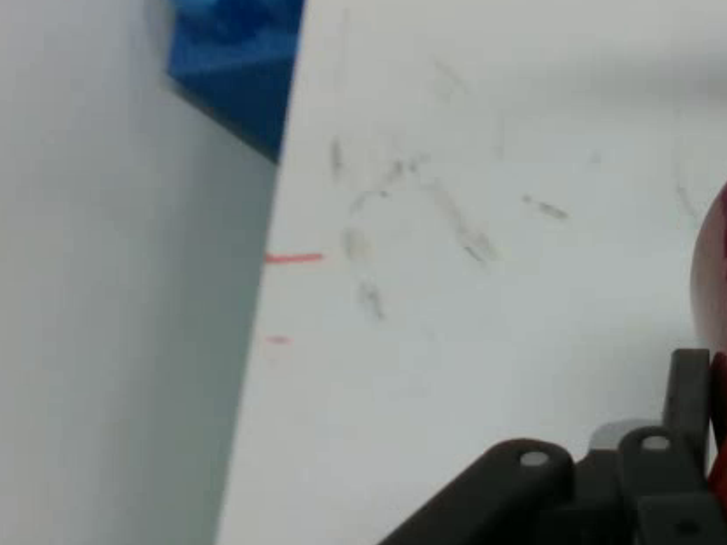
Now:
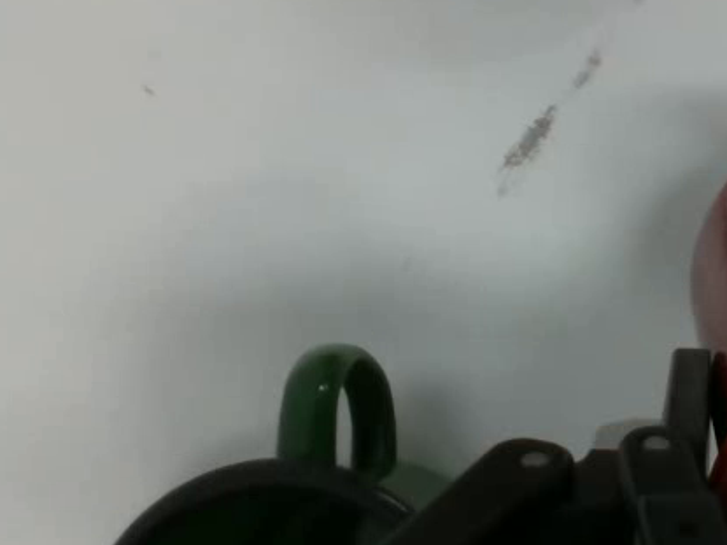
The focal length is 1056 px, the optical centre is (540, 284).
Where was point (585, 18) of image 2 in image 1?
out of view
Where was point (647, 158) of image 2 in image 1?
out of view
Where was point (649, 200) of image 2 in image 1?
out of view
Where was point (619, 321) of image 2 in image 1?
out of view
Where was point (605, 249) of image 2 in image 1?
out of view
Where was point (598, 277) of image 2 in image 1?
out of view
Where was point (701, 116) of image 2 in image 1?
out of view
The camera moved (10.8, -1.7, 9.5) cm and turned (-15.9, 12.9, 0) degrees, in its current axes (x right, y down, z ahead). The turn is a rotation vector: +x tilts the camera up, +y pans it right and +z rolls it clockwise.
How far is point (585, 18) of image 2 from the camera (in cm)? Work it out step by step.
Same point in image 1: out of view, so can't triangulate
Depth by eye ~ 29.7 cm
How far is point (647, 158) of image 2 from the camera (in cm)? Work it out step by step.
Same point in image 1: out of view, so can't triangulate
Depth by eye ~ 29.1 cm
